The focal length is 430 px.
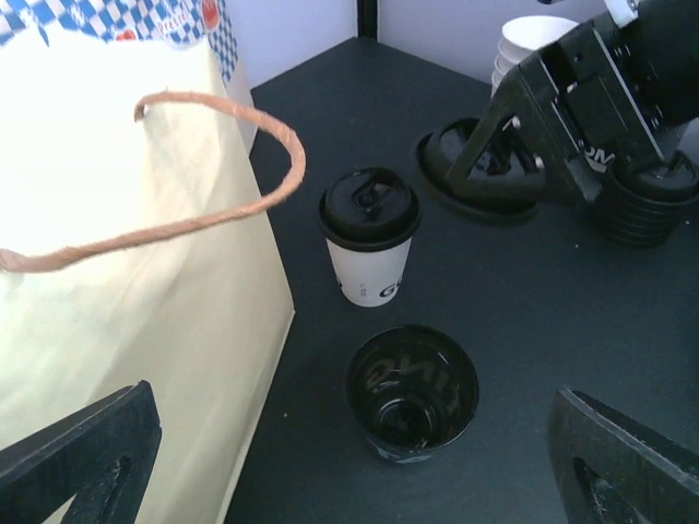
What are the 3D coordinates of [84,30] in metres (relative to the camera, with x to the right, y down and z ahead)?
(-0.190, -0.167, 0.302)

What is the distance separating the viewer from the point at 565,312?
1.367 feet

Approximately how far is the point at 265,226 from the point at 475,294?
0.763 ft

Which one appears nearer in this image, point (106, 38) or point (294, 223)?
point (106, 38)

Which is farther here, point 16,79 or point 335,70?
point 335,70

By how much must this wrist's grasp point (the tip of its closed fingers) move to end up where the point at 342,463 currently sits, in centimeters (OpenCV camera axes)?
(-0.7, 12.6, 24.5)

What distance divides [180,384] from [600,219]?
457 mm

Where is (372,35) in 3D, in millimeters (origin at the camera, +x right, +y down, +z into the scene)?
(44, -452, 840)

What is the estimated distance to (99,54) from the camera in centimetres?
21.8

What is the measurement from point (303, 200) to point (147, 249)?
0.360 m

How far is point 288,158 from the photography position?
583 millimetres

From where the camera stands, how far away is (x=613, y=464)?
0.072 m

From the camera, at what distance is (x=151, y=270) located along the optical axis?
0.602 feet

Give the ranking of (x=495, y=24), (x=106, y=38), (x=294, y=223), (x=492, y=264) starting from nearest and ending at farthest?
(x=106, y=38) → (x=492, y=264) → (x=294, y=223) → (x=495, y=24)

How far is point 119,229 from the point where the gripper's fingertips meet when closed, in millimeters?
122

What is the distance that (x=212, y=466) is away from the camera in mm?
282

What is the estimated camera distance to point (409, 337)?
31.7 centimetres

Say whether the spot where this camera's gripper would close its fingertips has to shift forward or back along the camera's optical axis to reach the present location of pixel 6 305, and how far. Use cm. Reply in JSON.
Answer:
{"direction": "forward", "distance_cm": 3.4}

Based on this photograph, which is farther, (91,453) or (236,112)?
(236,112)

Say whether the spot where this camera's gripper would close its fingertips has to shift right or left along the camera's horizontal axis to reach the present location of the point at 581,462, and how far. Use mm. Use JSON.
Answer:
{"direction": "right", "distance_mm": 44}

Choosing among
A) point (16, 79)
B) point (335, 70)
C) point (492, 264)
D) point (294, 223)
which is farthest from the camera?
point (335, 70)

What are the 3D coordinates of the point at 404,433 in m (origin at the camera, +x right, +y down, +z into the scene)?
(0.044, 0.139, 0.351)

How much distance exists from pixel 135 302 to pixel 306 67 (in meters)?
0.671

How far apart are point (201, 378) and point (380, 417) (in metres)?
0.167

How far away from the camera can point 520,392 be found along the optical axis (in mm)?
370

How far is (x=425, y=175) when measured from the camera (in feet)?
0.853

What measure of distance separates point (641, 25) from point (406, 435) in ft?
1.000
